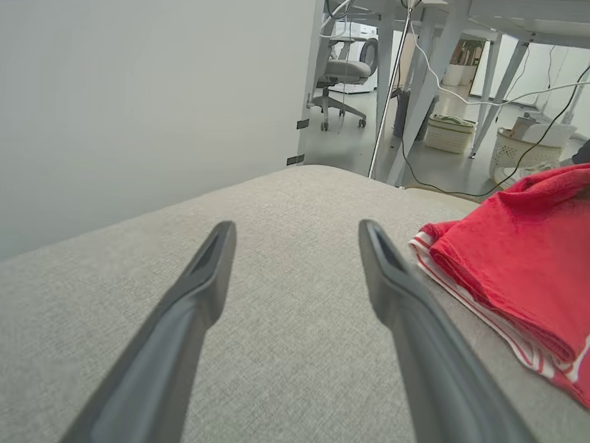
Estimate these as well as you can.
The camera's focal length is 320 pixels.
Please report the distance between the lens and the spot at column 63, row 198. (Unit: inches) 19.1 inches.
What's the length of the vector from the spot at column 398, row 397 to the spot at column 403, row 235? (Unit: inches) 8.5 inches.
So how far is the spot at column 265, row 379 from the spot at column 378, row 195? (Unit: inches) 14.2 inches.
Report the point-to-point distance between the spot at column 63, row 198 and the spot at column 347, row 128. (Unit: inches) 88.4 inches.
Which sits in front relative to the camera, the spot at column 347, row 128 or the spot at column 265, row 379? The spot at column 265, row 379.
